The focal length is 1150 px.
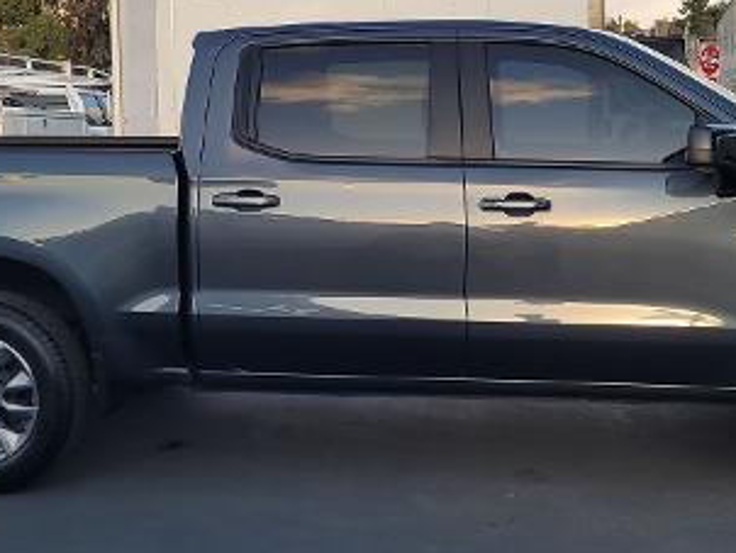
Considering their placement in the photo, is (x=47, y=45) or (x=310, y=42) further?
(x=47, y=45)

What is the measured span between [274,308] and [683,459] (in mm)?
1960

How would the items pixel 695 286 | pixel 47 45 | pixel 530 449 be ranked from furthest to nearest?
pixel 47 45
pixel 530 449
pixel 695 286

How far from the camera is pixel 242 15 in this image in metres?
11.0

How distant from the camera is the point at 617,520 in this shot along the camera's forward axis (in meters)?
4.40

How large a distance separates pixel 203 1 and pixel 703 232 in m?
7.53

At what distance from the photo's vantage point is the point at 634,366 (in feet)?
14.6

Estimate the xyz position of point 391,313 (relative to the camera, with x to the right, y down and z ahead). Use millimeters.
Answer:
(92, 140, 4497)

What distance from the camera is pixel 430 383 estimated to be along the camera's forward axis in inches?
181

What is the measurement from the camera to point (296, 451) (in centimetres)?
527

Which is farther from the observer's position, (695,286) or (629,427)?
(629,427)

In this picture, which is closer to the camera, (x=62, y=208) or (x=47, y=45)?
(x=62, y=208)

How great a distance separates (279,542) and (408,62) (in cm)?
193

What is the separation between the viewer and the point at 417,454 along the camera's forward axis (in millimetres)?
5209

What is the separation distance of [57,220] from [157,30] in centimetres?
664

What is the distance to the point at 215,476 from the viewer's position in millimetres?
4977

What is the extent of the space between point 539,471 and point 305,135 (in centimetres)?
174

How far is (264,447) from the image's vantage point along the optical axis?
5343mm

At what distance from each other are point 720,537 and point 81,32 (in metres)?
33.7

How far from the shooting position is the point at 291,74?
185 inches

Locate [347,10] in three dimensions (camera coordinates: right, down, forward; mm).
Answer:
(-217, -2780, 11817)

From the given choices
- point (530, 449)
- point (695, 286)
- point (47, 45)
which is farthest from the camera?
point (47, 45)

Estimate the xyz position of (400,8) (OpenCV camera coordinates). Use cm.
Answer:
(35, -284, 1196)
